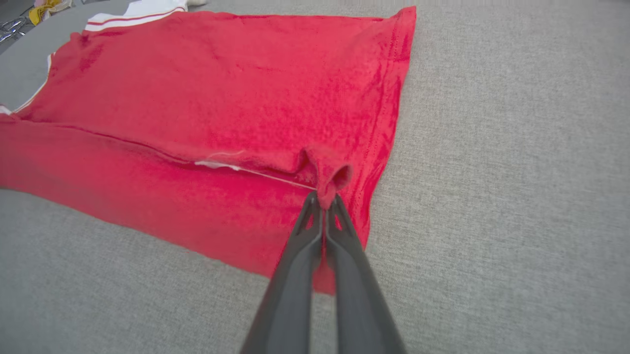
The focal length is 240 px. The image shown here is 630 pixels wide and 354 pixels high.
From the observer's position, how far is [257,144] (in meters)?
0.184

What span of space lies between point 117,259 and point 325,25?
0.274m

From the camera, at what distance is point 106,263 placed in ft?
0.571

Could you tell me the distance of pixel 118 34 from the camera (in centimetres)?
29.7

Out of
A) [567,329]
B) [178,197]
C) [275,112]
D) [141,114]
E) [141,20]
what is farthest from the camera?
[141,20]

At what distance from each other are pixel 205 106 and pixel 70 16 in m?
0.439

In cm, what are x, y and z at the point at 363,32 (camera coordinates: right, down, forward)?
(4.7, -13.5, 22.5)

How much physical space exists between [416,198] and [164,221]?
174 mm

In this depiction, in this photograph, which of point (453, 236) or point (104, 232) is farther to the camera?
point (104, 232)

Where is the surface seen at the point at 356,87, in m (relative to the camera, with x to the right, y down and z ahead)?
(0.035, -0.072, 0.198)

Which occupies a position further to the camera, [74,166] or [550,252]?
[74,166]

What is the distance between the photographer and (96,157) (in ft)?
0.661

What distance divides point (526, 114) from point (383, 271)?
0.507 feet

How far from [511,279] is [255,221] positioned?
151 millimetres

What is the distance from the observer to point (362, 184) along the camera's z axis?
15.4 centimetres

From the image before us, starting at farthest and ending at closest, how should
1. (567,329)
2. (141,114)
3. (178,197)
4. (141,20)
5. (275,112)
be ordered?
(141,20), (141,114), (275,112), (178,197), (567,329)

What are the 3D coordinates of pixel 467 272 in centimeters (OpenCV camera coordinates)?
(8.7, 5.5, 13.4)

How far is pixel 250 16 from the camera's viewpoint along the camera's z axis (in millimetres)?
266

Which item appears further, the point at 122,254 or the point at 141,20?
the point at 141,20

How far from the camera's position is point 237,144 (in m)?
0.187

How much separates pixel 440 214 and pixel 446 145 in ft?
0.167

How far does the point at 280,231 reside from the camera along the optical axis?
0.151 meters

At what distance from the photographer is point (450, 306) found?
12.9 centimetres
